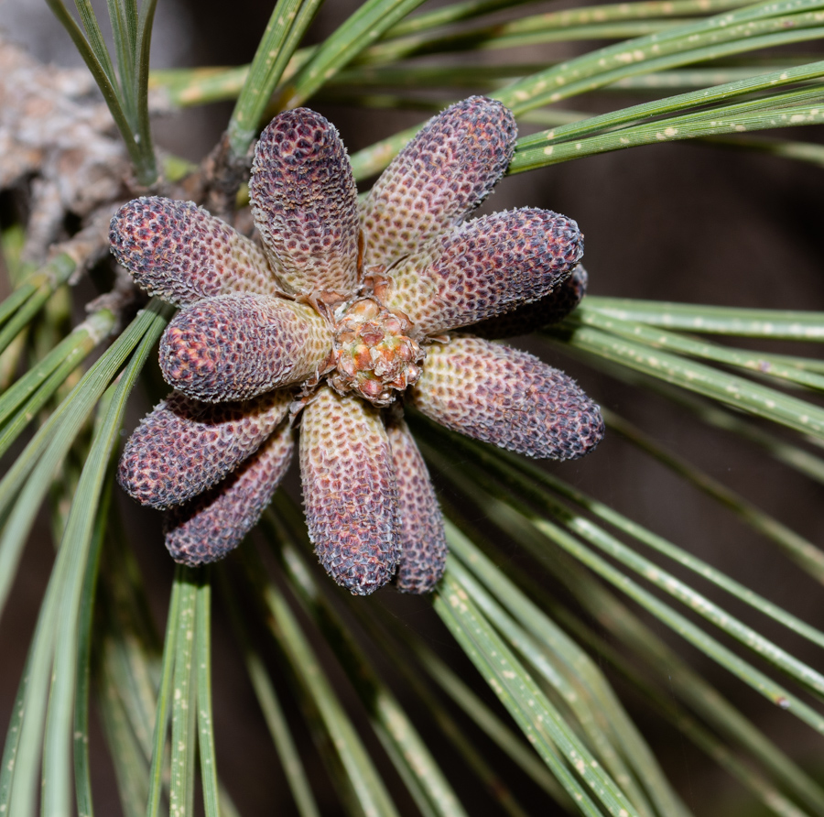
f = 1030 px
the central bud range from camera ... 9.8 centimetres
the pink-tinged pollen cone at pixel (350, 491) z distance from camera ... 9.6 centimetres
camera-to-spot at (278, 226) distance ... 9.4 centimetres
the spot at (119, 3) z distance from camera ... 9.1 centimetres
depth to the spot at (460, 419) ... 10.2 centimetres
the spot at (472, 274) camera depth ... 9.5 centimetres
